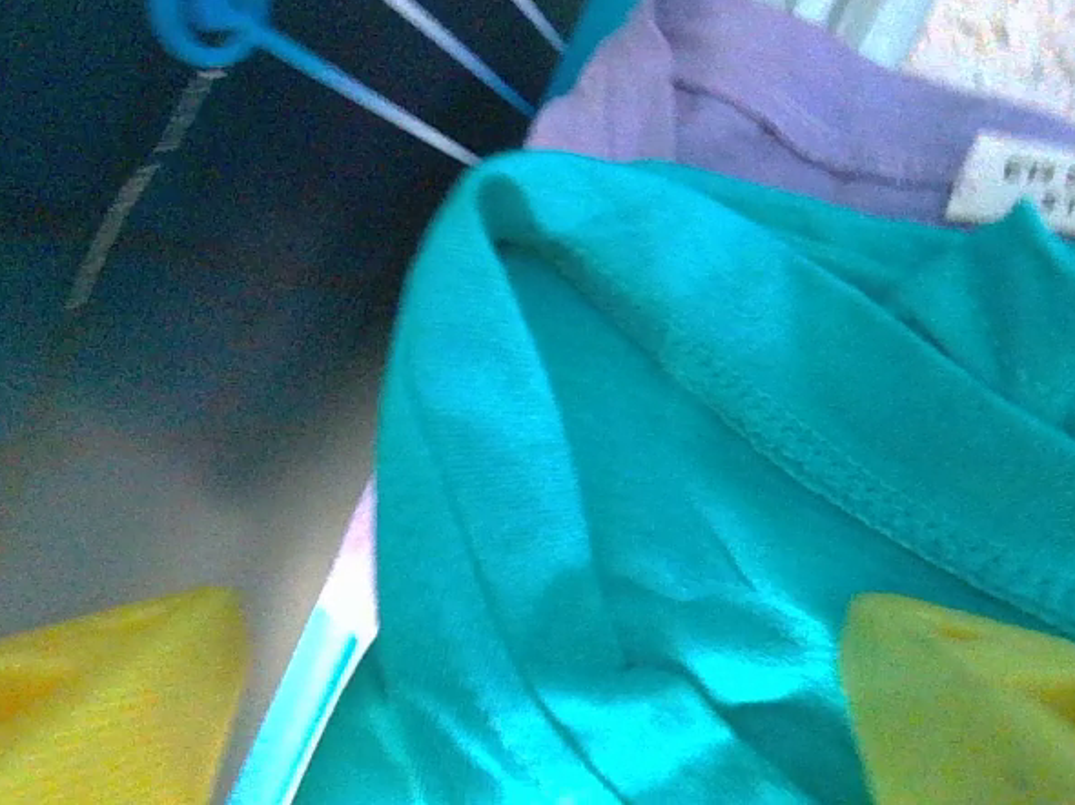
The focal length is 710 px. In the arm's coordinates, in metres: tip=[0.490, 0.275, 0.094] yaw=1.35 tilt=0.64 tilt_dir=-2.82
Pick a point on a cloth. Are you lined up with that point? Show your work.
Cloth: at (715, 81)
Going straight down, the gripper lands at: (552, 617)
Gap right in the image ≈ 0.017 m
Gap up in the image ≈ 0.091 m
Image right, in the arm's axes = (cos(yaw), sin(yaw)) = (cos(1.35), sin(1.35)) = (0.219, 0.976)
Image up, in the arm's axes = (-sin(yaw), cos(yaw)) = (-0.976, 0.219)
Move = gap right × image right + gap up × image up = 0.017 × (0.219, 0.976) + 0.091 × (-0.976, 0.219) = (-0.085, 0.037) m
Goal = tip + move = (0.490, 0.275) + (-0.085, 0.037) = (0.405, 0.312) m
Length of the move = √((-0.085)² + 0.037²) = 0.093 m
Lined up (within 0.02 m)? 0.093 ≥ 0.02, so no
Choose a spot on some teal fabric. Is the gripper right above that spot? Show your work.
Teal fabric: at (698, 408)
Going straight down, the gripper lands at: (552, 617)
Gap right in the image ≈ 0.017 m
Gap up in the image ≈ 0.029 m
Image right, in the arm's axes = (cos(yaw), sin(yaw)) = (cos(1.35), sin(1.35)) = (0.219, 0.976)
Image up, in the arm's axes = (-sin(yaw), cos(yaw)) = (-0.976, 0.219)
Move = gap right × image right + gap up × image up = 0.017 × (0.219, 0.976) + 0.029 × (-0.976, 0.219) = (-0.025, 0.023) m
Goal = tip + move = (0.490, 0.275) + (-0.025, 0.023) = (0.465, 0.298) m
Length of the move = √((-0.025)² + 0.023²) = 0.034 m
Lined up (within 0.02 m)? 0.034 ≥ 0.02, so no
